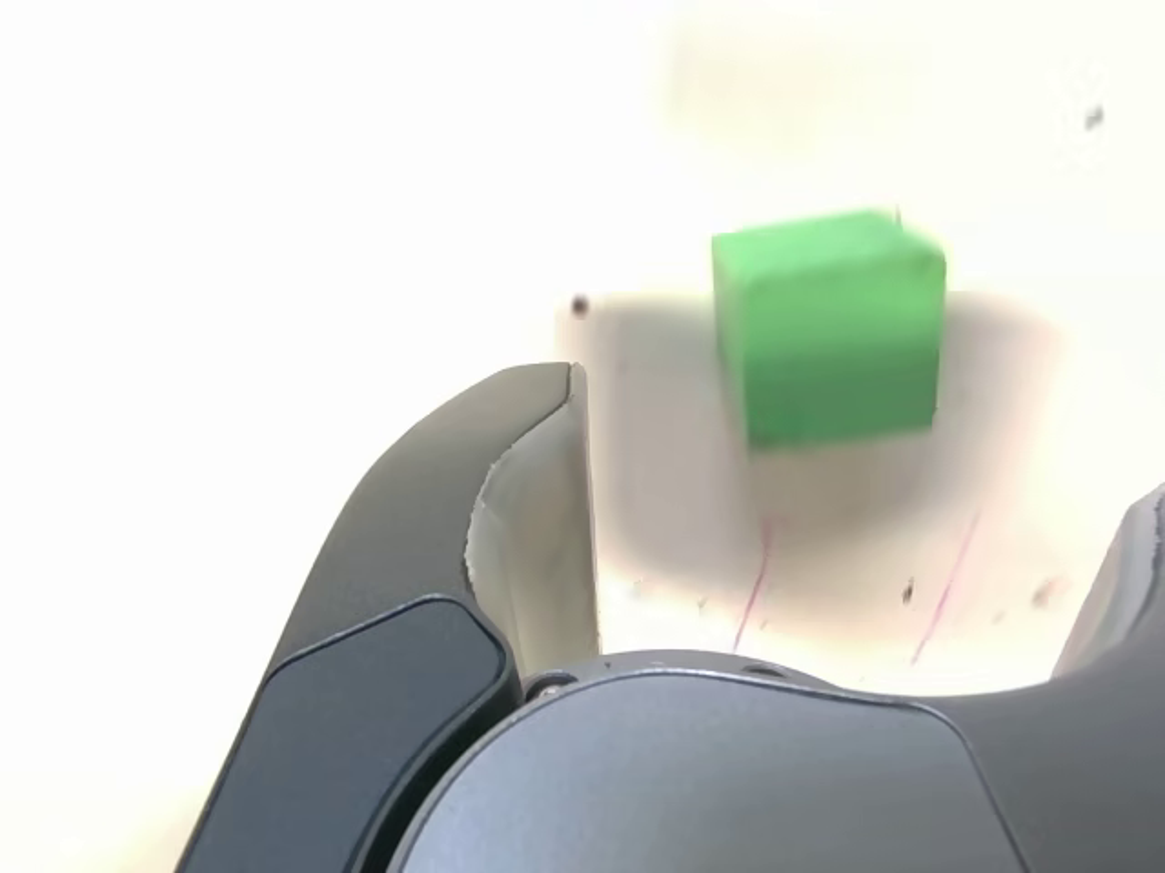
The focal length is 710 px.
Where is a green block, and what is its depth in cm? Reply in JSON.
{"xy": [827, 301], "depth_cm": 14.5}
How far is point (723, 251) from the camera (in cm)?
16.4
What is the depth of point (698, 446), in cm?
20.7
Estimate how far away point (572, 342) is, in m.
0.193
